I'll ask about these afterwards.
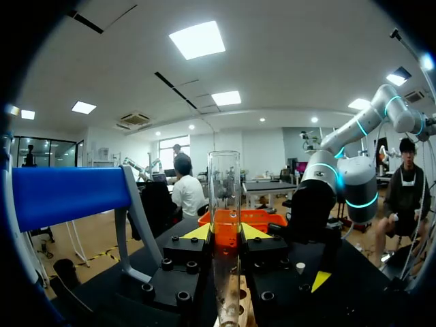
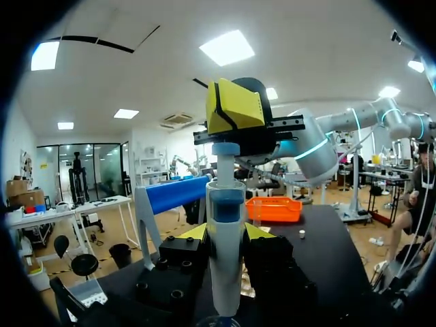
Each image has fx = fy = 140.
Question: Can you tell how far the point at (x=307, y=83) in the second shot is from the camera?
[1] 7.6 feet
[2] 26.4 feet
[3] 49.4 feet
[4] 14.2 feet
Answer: [1] 7.6 feet

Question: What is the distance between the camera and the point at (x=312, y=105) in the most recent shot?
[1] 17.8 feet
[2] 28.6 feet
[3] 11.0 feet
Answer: [3] 11.0 feet

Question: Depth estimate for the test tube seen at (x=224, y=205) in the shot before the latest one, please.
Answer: 0.3 feet

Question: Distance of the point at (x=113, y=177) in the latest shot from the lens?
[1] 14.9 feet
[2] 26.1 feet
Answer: [1] 14.9 feet

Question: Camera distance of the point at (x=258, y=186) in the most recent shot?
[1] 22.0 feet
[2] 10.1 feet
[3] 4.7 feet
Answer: [2] 10.1 feet

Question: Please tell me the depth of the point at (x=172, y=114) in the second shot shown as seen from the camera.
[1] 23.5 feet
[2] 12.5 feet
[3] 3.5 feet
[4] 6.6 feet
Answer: [2] 12.5 feet

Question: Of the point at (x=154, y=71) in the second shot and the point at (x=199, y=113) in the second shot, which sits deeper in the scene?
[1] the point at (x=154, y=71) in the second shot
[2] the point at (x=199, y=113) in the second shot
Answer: [2] the point at (x=199, y=113) in the second shot

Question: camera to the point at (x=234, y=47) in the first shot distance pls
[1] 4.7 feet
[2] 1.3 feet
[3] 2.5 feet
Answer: [1] 4.7 feet

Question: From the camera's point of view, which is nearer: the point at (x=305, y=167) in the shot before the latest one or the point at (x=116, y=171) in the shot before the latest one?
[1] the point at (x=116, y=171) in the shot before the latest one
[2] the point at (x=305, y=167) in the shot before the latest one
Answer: [1] the point at (x=116, y=171) in the shot before the latest one

